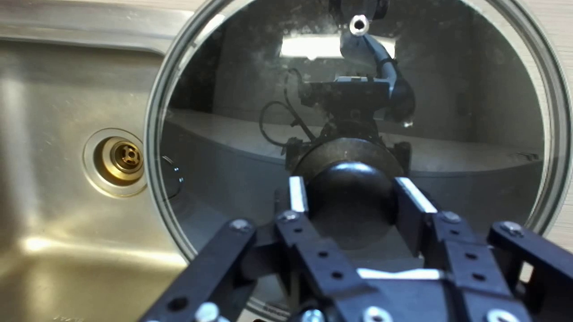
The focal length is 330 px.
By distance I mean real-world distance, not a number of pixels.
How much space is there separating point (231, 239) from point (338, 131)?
12.5 centimetres

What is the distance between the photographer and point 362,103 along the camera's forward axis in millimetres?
210

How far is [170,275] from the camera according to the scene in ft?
1.796

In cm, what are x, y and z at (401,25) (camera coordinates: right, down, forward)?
(7.0, -8.3, 19.9)

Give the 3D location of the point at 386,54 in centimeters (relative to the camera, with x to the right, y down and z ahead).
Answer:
(6.2, -6.6, 20.3)

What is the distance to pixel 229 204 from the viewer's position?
0.232 m

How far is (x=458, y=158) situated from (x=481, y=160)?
0.58 inches

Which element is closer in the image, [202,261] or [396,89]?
[202,261]

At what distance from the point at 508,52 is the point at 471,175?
0.262 feet

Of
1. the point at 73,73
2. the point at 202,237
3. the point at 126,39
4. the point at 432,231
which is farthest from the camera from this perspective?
the point at 73,73

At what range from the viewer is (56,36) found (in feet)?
1.039

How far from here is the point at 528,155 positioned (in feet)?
0.706

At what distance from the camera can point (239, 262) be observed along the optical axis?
102mm

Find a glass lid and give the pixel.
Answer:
(251,147)

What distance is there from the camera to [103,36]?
0.315m

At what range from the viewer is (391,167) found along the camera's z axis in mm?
170

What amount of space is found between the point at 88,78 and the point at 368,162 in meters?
0.484

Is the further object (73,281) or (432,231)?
(73,281)
